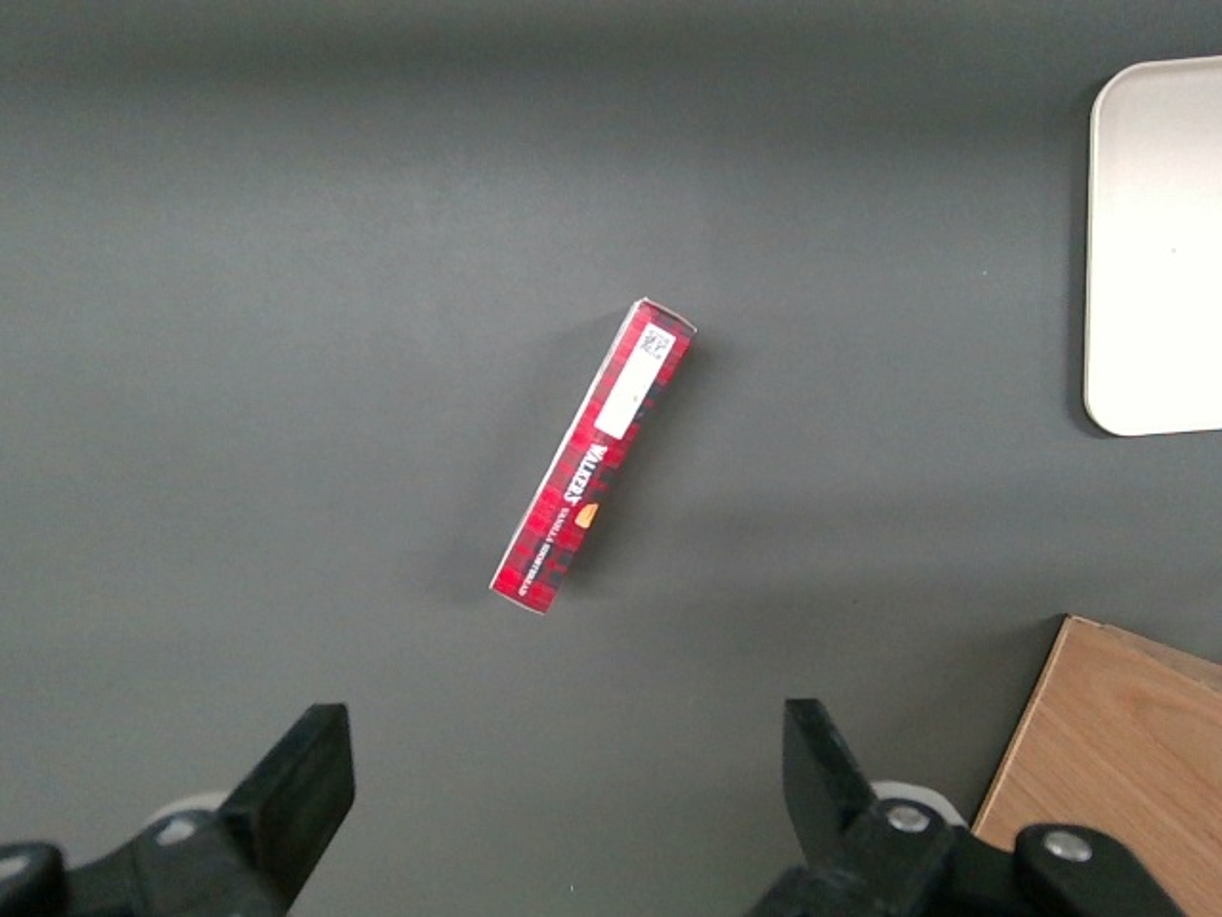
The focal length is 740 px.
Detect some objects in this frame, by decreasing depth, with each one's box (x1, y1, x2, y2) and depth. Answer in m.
- white tray: [1085, 57, 1222, 436]; 0.555 m
- red plaid box: [491, 300, 695, 613]; 0.461 m

